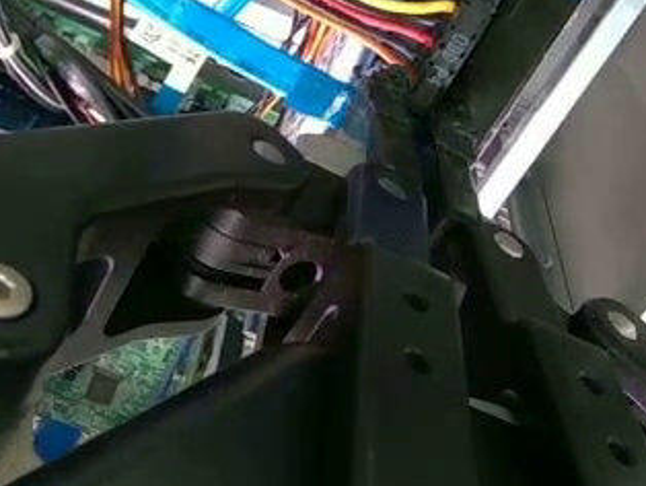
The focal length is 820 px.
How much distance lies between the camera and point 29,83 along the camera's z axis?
248 mm

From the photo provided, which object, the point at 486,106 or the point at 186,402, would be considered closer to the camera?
the point at 186,402

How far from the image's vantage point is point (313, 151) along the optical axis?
13.2cm

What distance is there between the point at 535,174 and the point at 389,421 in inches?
9.85

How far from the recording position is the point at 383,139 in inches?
5.21

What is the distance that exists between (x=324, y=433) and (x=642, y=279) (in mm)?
158

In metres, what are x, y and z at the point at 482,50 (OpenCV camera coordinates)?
(0.030, -0.036, 0.152)

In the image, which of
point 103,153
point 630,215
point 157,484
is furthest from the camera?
point 630,215

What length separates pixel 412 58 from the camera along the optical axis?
0.501 ft

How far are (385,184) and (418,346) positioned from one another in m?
0.039

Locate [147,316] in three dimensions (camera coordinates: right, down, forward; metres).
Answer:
(-0.022, 0.009, 0.104)

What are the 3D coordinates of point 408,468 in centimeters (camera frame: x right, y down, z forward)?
(0.7, 1.9, 6.9)

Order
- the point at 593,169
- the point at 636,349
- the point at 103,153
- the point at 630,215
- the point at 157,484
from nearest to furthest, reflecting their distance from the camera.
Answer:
1. the point at 157,484
2. the point at 103,153
3. the point at 636,349
4. the point at 630,215
5. the point at 593,169

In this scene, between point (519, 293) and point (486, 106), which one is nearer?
point (519, 293)

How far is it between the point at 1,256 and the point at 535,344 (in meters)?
0.060

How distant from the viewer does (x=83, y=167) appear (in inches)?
3.57

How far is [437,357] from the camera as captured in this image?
8.4cm

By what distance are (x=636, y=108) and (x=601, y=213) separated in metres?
0.035

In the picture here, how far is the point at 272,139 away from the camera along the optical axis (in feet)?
0.378

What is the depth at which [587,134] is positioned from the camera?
278 mm

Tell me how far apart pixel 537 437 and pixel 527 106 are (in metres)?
0.086

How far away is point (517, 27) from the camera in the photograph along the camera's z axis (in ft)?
0.487

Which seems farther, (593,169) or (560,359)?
(593,169)
